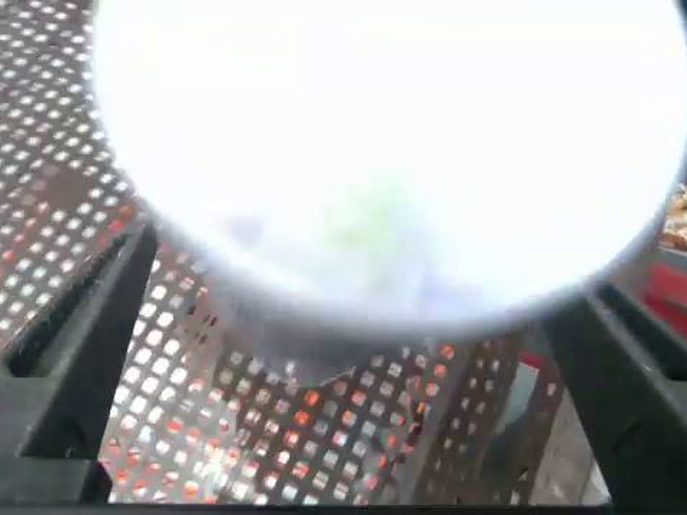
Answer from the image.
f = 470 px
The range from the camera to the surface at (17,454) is 6.3 centimeters.
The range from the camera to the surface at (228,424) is 22.6 centimeters.
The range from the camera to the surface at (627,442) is 8.9 centimeters.
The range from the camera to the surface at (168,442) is 22.3 centimeters.
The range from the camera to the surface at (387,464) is 22.7 centimeters.
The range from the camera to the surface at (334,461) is 22.5 centimeters.
